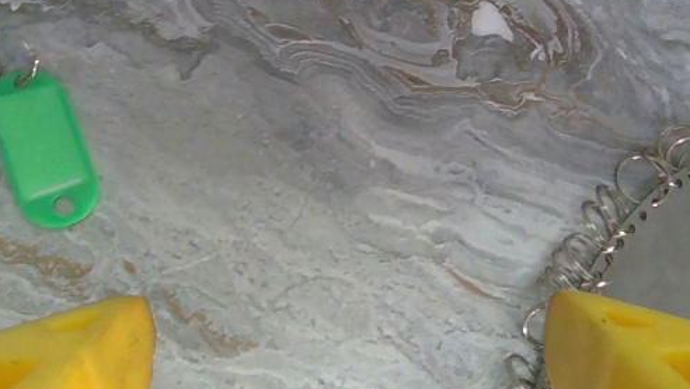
1. How big is the sideways gap from the hand to the green key near <42, 148>, and which way?
Left 8.9cm
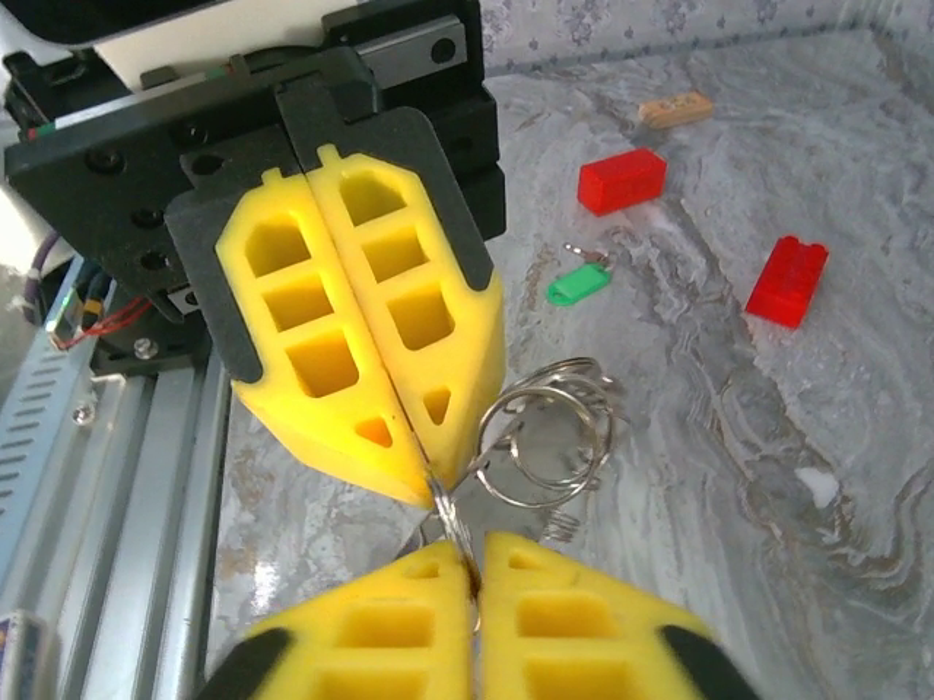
2. How big is the sideways gap from the hand to the red block near <620, 180>, and which way?
Right 11.2cm
